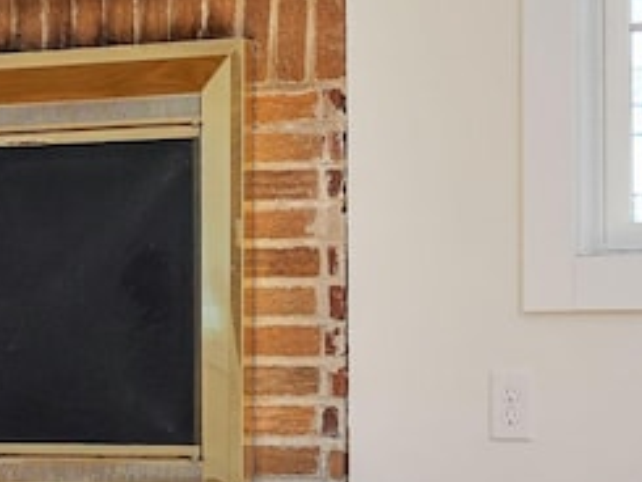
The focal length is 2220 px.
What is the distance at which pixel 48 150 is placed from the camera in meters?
4.50

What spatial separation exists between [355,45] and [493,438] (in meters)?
0.80

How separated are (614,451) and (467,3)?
35.0 inches

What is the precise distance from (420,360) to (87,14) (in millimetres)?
990

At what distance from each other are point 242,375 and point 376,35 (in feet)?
2.31

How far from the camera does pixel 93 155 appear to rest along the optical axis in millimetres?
4464

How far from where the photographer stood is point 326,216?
431cm

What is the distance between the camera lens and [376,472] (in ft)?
13.9

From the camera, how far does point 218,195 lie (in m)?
4.33

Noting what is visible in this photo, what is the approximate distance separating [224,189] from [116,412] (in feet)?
1.64

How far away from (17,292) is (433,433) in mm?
914

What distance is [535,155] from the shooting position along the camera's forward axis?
4177 mm

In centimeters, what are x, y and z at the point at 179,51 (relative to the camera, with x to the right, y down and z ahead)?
(-28, -37, 438)

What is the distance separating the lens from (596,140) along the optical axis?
4.20 meters

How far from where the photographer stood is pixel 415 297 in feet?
13.9

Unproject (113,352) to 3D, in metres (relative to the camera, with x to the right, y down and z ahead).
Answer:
(-0.41, 0.22, 4.42)

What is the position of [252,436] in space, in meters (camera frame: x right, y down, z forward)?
(-0.13, 0.38, 4.31)

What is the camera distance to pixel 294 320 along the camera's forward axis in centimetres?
431
